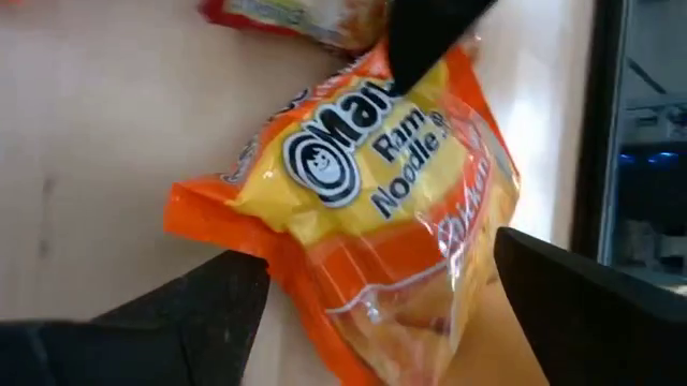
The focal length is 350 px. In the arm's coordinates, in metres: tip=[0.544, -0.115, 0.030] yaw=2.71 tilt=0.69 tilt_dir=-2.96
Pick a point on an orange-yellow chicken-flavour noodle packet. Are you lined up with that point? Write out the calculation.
Orange-yellow chicken-flavour noodle packet: at (365, 216)
Where the gripper would land, going straight down: (377, 252)
Gap right in the picture ~ -0.011 m
Gap up in the picture ~ 0.012 m
Picture right, in the arm's axes = (cos(yaw), sin(yaw)) = (cos(2.71), sin(2.71)) = (-0.908, 0.418)
Picture up, in the arm's axes = (-sin(yaw), cos(yaw)) = (-0.418, -0.908)
Move = gap right * picture right + gap up * picture up = -0.011 * (-0.908, 0.418) + 0.012 * (-0.418, -0.908) = (0.005, -0.015) m
Goal = tip + move = (0.544, -0.115) + (0.005, -0.015) = (0.549, -0.130) m
Distance to move = sqrt(0.005**2 + (-0.015)**2) = 0.016 m
Lined up (within 0.02 m)? 0.016 < 0.02, so yes
